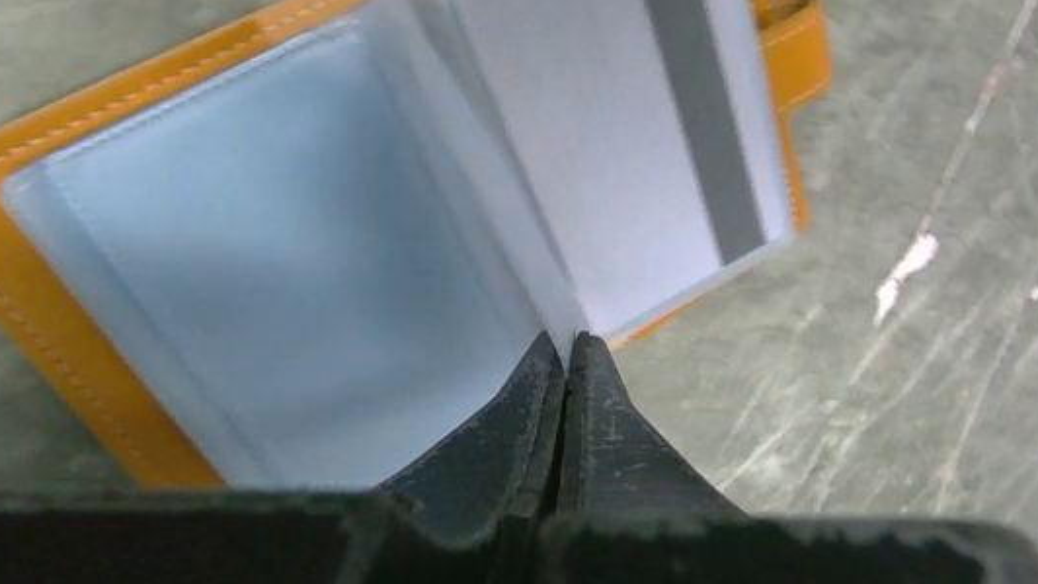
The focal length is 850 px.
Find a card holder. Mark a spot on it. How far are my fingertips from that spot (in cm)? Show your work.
Where the fingertips would meet: pixel (575, 350), depth: about 14.9 cm
Card holder: pixel (459, 159), depth: about 16.3 cm
Forward = object depth - fingertip depth = 16.3 - 14.9 = 1.4 cm
Right of the fingertips: about -2.3 cm
Down from the fingertips: about -3.5 cm
Straight-line distance = sqrt(forward^2 + right^2 + down^2) = sqrt(1.4^2 + (-2.3)^2 + (-3.5)^2) = 4.4 cm
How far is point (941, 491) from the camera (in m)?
0.326
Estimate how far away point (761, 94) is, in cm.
18.9
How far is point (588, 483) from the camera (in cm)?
8.2
